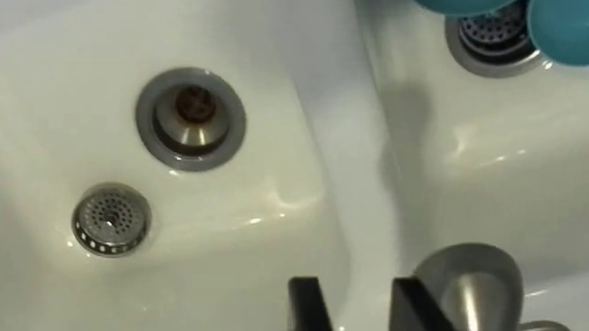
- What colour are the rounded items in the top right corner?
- They are teal blue.
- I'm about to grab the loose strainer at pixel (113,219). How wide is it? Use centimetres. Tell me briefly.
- The loose strainer at pixel (113,219) measures 8.0 cm across.
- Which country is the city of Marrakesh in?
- Morocco
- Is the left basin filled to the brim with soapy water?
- No, it isn't.
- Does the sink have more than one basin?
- Yes, two are visible.
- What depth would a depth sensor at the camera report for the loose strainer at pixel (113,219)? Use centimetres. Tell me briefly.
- The loose strainer at pixel (113,219) appears at a camera distance of 73.2 cm.
